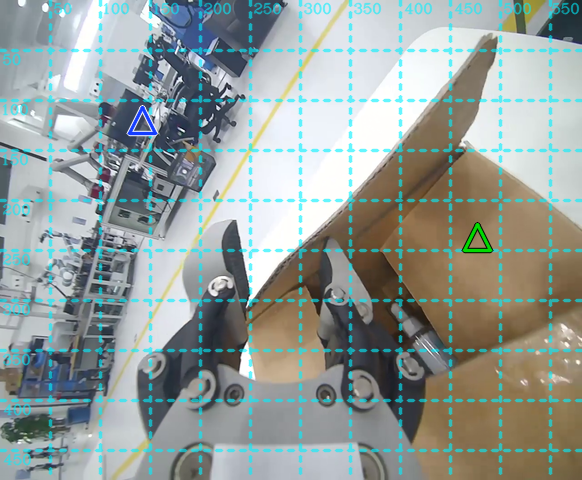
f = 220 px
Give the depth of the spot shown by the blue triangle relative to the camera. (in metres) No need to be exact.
2.8

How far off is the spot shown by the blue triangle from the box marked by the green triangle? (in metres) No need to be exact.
3.8

